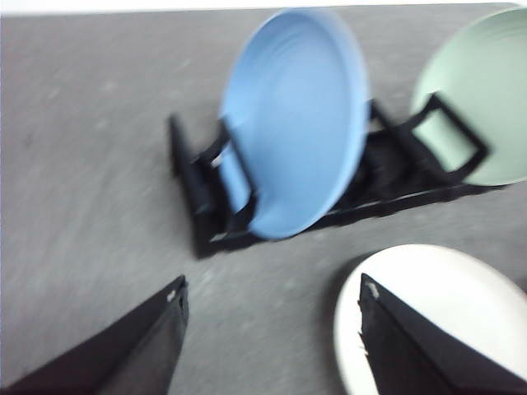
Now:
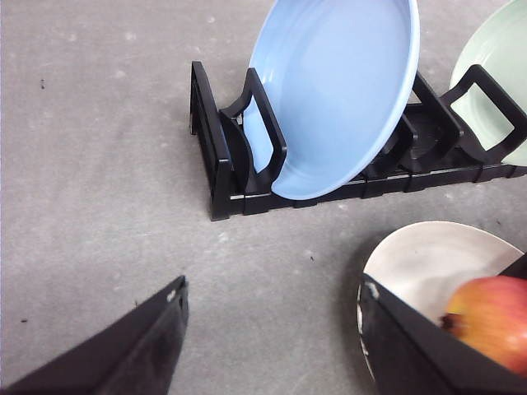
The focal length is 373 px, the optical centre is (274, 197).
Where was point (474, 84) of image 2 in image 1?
[435, 109]
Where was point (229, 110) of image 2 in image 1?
[207, 153]
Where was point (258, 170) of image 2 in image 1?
[236, 211]
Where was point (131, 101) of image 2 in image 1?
[114, 150]
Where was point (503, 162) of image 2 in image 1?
[465, 182]
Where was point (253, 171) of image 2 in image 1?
[231, 212]
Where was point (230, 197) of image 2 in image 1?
[211, 239]
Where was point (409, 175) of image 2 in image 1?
[379, 202]
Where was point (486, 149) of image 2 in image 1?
[451, 170]
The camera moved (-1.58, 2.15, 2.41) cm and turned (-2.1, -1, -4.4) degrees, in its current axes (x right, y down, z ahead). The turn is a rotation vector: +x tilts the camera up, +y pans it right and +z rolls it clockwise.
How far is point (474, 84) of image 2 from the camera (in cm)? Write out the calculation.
Same point in image 1: (435, 109)
Lens distortion: small
With the camera's turn undone = (435, 109) rotated by (2.1, 1, 4.4) degrees = (451, 107)
Parallax in x = 451 - 474 = -23 px
Pixels from centre = 451 - 274 = 177 px
Depth = (focal length × move right - pixels from centre × move ahead) / parallax = (373 × (-1.58) - 177 × 2.41) / (-23) = (-589.34 - 426.57) / (-23) = -1015.91 / (-23) = 44.2 cm
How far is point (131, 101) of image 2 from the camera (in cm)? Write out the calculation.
Same point in image 1: (114, 150)
Lens distortion: small
With the camera's turn undone = (114, 150) rotated by (2.1, 1, 4.4) degrees = (125, 125)
Parallax in y = 125 - 101 = 24 px
Pixels from centre = 125 - 197 = -72 px
Depth = (focal length × move down - pixels from centre × move ahead) / parallax = (373 × 2.15 - (-72) × 2.41) / 24 = (801.95 - (-173.52)) / 24 = 975.47 / 24 = 40.6 cm
